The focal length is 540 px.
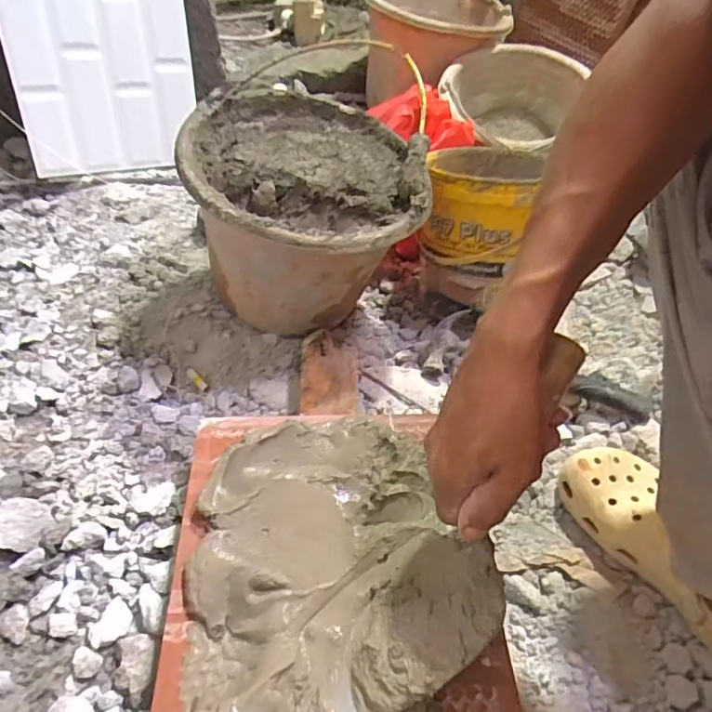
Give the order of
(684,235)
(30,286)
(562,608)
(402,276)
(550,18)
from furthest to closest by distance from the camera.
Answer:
(550,18), (402,276), (30,286), (562,608), (684,235)

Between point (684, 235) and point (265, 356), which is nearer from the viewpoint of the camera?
point (684, 235)

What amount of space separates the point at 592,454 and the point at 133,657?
459 mm

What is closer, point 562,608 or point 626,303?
point 562,608

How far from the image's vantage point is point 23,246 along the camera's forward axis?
78.6 centimetres

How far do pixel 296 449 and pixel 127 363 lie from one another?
267 millimetres

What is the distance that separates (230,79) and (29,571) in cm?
93.7

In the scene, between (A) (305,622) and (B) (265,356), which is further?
(B) (265,356)

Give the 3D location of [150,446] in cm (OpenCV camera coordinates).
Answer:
(-22.1, 9.7, 58.2)

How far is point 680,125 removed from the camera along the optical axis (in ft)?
1.035

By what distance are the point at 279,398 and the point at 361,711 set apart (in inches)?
12.66

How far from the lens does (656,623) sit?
49.4cm

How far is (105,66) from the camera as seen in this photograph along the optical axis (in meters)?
0.841

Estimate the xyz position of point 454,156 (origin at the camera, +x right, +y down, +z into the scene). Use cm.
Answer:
(13.8, -27.8, 75.6)

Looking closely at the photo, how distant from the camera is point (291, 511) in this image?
45.0cm

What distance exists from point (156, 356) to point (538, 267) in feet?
1.542

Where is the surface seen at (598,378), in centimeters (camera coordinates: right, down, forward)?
(30.2, 2.8, 67.6)

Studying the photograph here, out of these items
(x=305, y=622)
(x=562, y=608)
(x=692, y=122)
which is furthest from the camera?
(x=562, y=608)

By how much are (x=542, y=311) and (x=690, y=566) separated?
0.293 m

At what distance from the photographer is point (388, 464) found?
1.537 feet

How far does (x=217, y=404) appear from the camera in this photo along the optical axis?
607mm

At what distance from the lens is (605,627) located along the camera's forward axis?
1.598ft

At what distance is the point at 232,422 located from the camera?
0.522 metres
